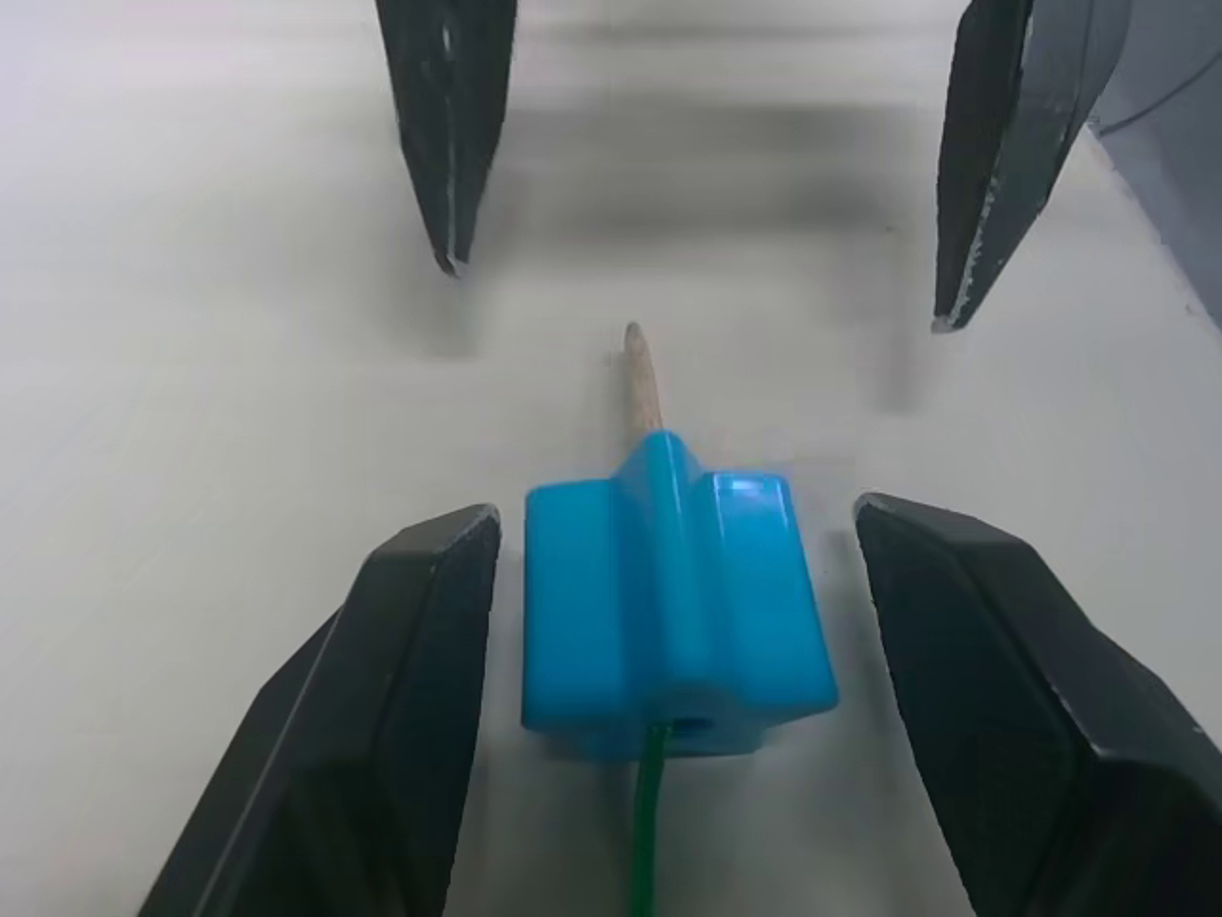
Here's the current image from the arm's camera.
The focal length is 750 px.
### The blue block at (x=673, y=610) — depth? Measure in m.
Close to 0.077 m.

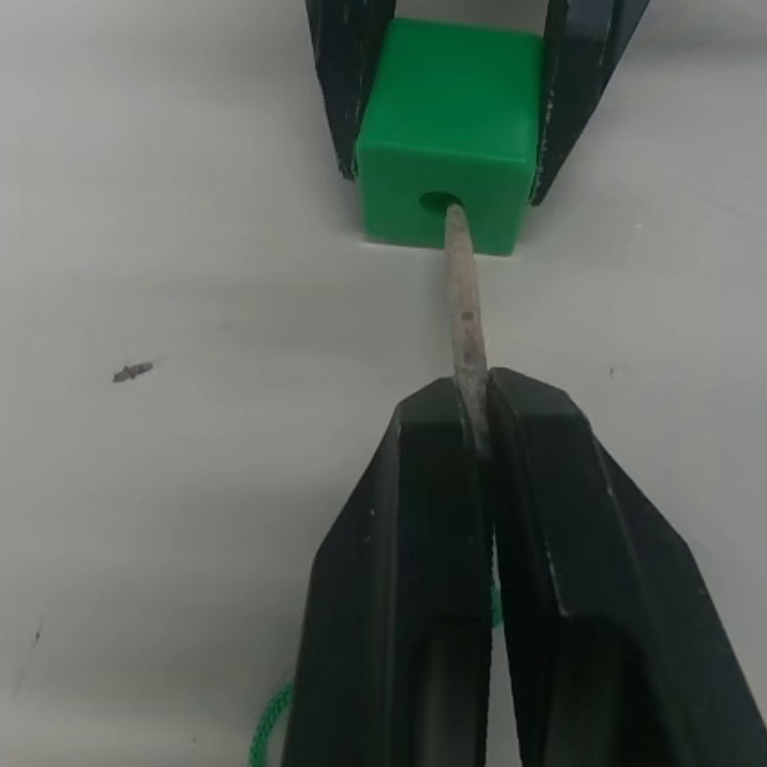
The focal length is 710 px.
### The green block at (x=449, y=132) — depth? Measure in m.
Close to 0.114 m.

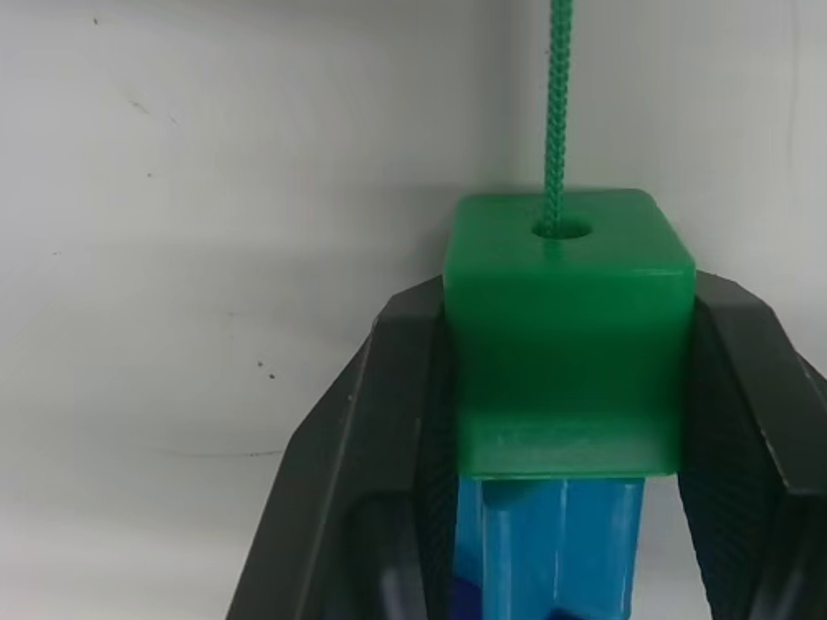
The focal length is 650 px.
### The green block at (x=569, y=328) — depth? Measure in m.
Close to 0.074 m.

